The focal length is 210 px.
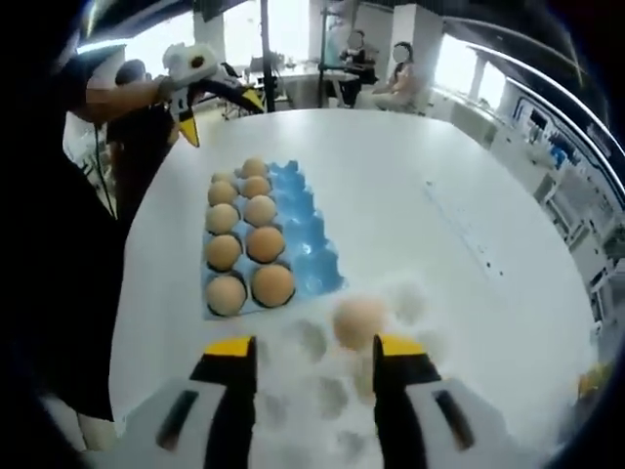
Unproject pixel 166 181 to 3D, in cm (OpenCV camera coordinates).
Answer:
(-32.7, -13.0, 35.3)

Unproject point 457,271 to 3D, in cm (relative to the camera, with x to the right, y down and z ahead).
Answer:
(19.6, 4.3, 23.2)

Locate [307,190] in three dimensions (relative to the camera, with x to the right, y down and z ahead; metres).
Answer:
(-0.010, -0.067, 0.267)

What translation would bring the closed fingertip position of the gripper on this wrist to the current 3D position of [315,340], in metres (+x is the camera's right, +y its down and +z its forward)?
(-0.010, 0.028, 0.029)

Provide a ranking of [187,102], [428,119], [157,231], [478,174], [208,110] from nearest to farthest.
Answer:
[187,102], [157,231], [478,174], [428,119], [208,110]

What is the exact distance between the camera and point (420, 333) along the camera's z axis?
0.542ft

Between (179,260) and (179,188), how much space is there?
18.7cm

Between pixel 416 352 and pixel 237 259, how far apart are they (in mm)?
176

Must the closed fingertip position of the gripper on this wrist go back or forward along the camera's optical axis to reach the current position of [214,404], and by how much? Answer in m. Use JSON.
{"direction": "back", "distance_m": 0.082}

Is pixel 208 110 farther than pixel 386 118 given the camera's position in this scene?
Yes

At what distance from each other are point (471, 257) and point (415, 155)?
0.975 feet

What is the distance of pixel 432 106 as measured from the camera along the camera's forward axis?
2.413 metres

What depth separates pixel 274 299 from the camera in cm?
17.3

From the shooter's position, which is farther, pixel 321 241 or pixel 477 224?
pixel 477 224

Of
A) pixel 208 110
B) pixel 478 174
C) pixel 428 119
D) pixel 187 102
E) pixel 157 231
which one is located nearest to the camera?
pixel 187 102

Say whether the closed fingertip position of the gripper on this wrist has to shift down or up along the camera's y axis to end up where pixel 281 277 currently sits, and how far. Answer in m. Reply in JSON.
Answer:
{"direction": "up", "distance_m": 0.023}

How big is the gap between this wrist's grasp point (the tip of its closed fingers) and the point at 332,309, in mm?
47

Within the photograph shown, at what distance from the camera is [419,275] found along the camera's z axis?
228 millimetres

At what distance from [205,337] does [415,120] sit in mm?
908

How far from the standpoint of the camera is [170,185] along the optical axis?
342 mm

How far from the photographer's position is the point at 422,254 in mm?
248

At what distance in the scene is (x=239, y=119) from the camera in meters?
0.572

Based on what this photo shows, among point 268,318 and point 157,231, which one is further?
point 157,231

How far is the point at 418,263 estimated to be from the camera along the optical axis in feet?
0.784

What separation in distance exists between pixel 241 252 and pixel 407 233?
21.9 centimetres

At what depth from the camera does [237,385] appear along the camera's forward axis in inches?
2.40

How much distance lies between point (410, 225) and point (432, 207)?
75 millimetres
